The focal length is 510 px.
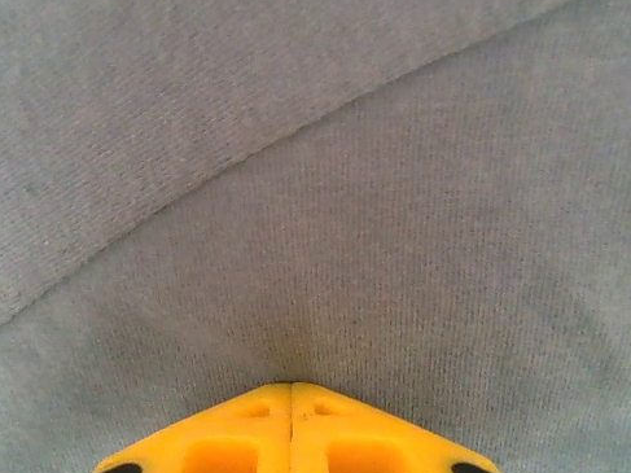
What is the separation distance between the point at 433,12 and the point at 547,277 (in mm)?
48

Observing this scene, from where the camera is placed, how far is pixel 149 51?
0.082 metres

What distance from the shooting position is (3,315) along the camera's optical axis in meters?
0.097

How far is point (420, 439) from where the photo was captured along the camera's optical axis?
0.072 metres

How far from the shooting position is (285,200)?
3.45 inches

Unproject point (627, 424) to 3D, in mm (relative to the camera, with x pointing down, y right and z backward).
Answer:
(35, 57, -96)

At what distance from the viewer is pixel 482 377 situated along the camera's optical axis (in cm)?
9.5

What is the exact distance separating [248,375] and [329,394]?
19 mm

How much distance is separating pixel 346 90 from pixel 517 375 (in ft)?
0.196

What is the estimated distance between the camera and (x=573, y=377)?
0.094 metres

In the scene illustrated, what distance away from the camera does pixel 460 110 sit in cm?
8.2

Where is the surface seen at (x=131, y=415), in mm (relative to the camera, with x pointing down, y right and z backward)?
(36, -37, -102)

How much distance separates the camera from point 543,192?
0.279 feet

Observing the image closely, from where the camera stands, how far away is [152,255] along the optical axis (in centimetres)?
9.2

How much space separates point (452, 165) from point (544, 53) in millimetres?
22

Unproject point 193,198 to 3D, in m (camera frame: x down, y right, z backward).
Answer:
(-0.007, -0.022, -0.088)

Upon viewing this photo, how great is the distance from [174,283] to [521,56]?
7.0 centimetres
